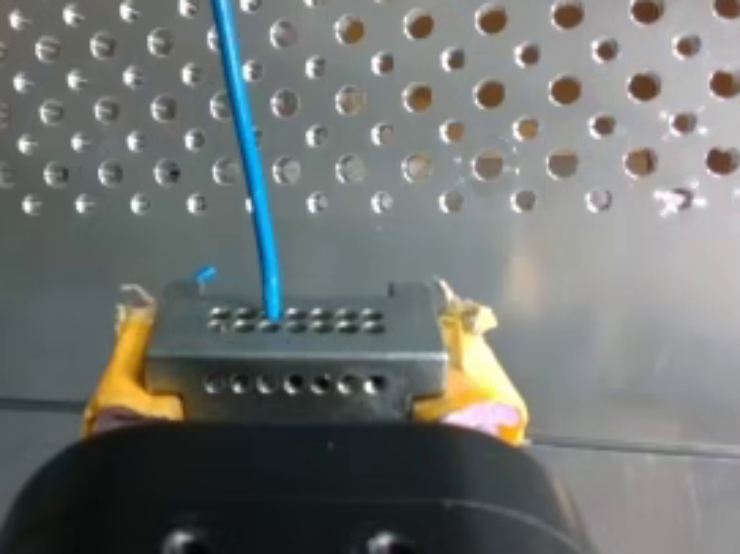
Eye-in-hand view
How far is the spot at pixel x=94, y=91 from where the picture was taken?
26.9 cm
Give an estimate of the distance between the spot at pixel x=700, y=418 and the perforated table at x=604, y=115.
9.4 cm
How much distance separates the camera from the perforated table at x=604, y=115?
24.8 cm
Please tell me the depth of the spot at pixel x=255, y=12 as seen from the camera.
26.4 cm
